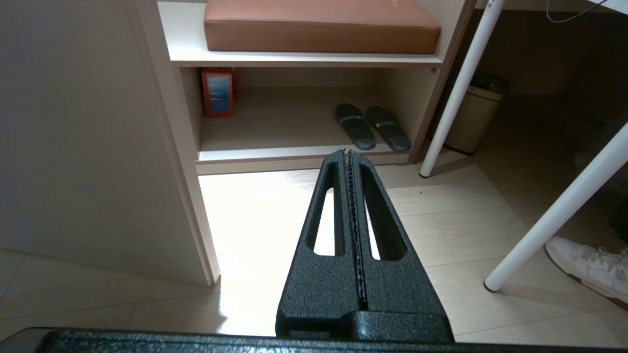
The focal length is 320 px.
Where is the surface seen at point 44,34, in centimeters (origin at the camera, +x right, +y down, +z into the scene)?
(-34.9, -18.8, 40.4)

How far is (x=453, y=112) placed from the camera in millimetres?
1033

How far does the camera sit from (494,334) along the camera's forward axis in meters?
0.826

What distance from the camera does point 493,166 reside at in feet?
4.281

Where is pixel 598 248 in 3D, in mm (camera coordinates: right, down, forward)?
(898, 220, 977)

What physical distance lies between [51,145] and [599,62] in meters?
2.363

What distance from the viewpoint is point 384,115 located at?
1327 millimetres

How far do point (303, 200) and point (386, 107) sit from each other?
0.626m

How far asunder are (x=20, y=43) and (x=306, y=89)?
1.129 m

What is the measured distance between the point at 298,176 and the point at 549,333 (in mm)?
871

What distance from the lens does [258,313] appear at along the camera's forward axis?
82.1 centimetres

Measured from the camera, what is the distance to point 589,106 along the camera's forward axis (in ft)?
5.627

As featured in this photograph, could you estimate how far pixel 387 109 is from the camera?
1.402 m

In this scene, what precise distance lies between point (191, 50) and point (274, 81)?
1.954 ft

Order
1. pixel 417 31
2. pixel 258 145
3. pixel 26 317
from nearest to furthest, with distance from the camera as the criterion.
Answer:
pixel 26 317 → pixel 417 31 → pixel 258 145

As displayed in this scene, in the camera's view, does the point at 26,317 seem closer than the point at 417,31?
Yes

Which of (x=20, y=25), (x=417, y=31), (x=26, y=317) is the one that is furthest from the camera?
(x=417, y=31)

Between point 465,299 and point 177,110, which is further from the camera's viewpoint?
point 465,299

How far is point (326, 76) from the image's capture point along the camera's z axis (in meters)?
1.476

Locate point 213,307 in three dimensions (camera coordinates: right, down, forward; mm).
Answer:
(-265, 337, 824)

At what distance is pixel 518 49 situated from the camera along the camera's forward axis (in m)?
1.630

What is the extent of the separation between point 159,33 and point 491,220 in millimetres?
1128

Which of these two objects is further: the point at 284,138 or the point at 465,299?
the point at 284,138
